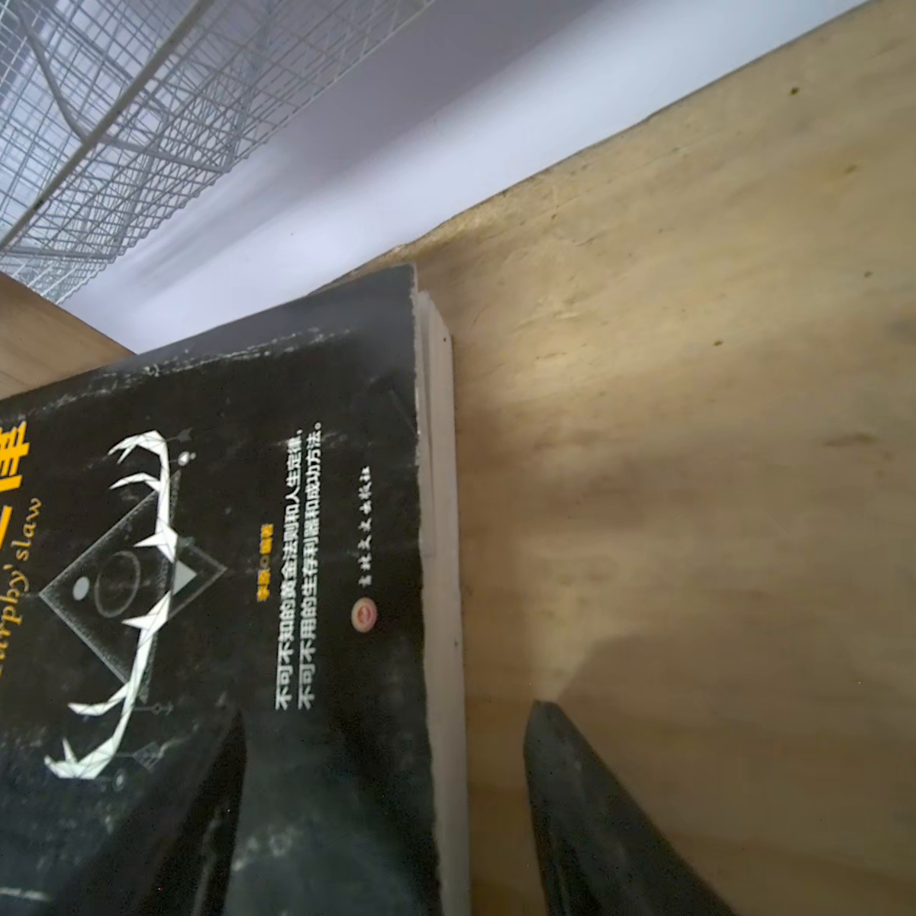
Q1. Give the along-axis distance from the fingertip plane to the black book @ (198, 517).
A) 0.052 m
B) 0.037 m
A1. A) 0.052 m

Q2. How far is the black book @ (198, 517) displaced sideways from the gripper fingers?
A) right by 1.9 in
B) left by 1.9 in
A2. B) left by 1.9 in

